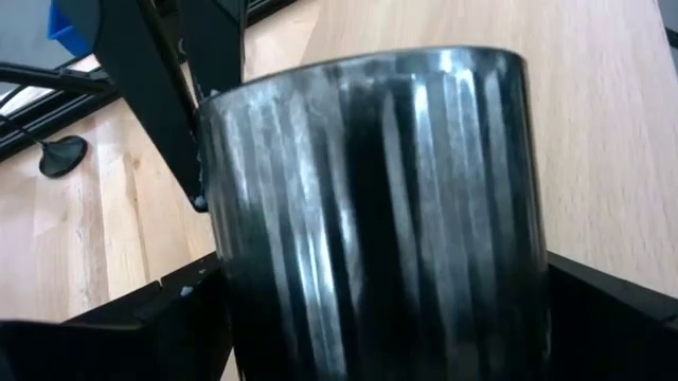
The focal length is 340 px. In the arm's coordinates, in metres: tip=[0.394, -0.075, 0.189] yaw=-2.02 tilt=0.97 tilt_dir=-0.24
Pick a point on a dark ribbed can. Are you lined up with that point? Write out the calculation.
Dark ribbed can: at (371, 191)
Where the gripper would land if lowered straight down: (373, 251)
Offset right in the image ≈ 0.010 m
Offset up in the image ≈ -0.011 m (as if seen from straight overhead; perspective puts the point's pixel above the landing spot)
Image right, in the arm's axes = (cos(yaw), sin(yaw)) = (cos(-2.02), sin(-2.02)) = (-0.434, -0.901)
Image up, in the arm's axes = (-sin(yaw), cos(yaw)) = (0.901, -0.434)
Move = offset right × image right + offset up × image up = 0.010 × (-0.434, -0.901) + (-0.011) × (0.901, -0.434) = (-0.014, -0.004) m
New position = tip + move = (0.394, -0.075) + (-0.014, -0.004) = (0.380, -0.079) m
Length of the move = √((-0.014)² + (-0.004)²) = 0.015 m
Lined up (within 0.02 m)? 0.015 < 0.02, so yes
